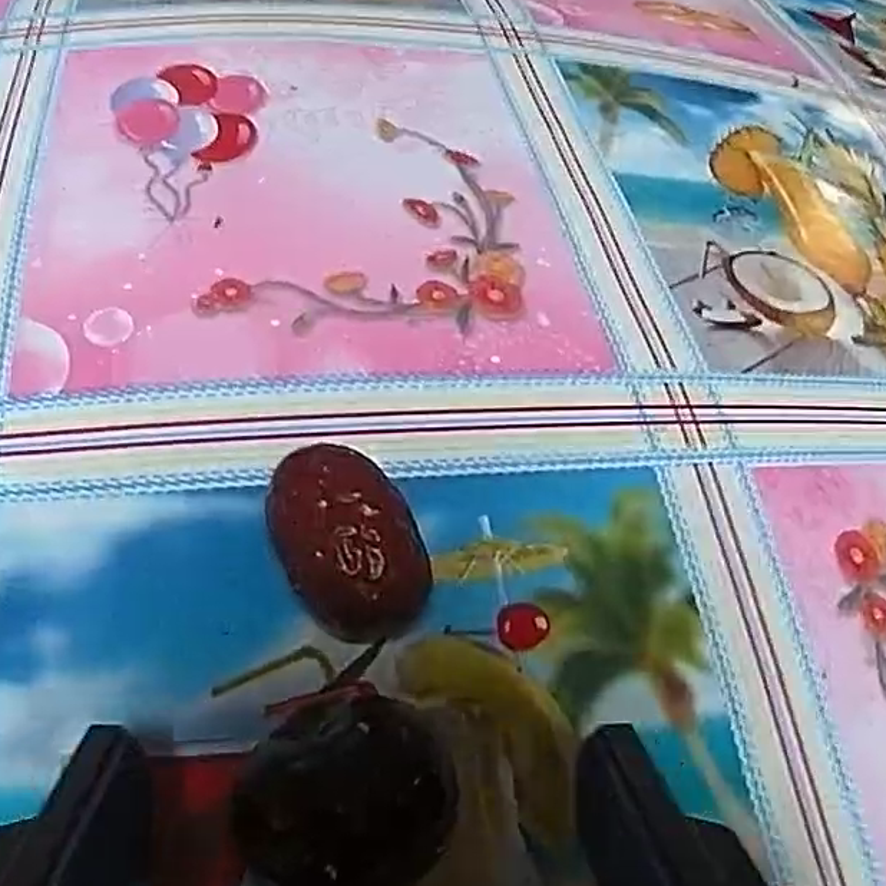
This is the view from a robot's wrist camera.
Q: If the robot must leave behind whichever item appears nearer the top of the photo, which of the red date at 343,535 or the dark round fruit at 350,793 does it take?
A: the dark round fruit
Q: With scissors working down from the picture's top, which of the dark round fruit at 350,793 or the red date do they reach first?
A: the red date
